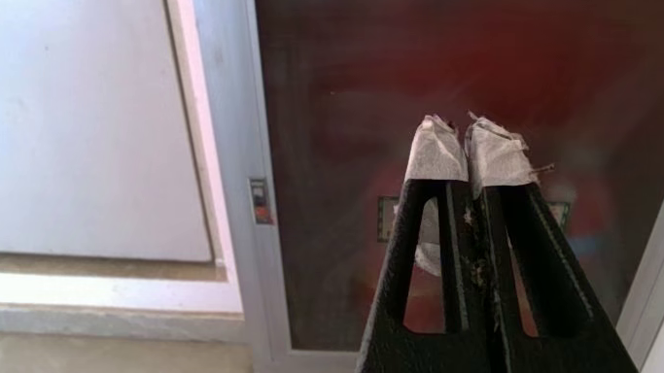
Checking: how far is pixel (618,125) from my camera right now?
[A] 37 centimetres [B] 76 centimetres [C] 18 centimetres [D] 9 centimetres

[B]

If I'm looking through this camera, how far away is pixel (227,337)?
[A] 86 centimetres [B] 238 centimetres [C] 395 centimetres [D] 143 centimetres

[D]

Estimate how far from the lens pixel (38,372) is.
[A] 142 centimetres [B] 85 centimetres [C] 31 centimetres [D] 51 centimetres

[A]

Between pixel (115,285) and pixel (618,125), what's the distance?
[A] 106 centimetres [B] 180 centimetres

[A]

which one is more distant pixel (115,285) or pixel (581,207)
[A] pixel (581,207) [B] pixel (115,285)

[B]

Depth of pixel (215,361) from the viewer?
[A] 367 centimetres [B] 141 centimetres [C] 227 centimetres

[B]

